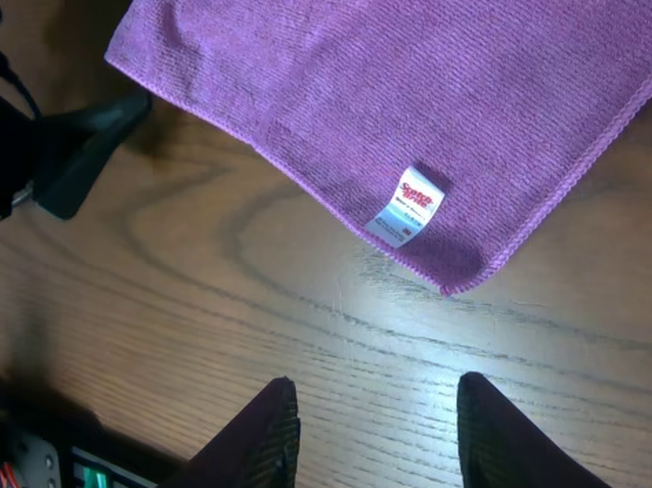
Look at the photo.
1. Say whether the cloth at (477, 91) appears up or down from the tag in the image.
up
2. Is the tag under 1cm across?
nope
